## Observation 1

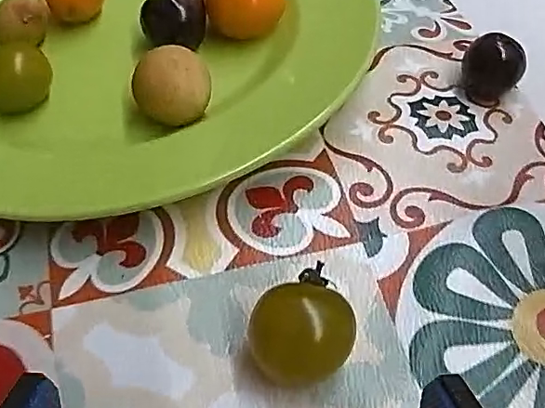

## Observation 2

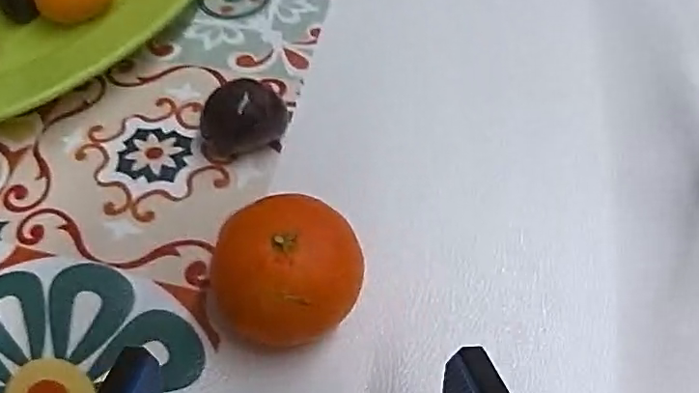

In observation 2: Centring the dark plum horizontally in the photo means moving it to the right.
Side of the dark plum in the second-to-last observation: right.
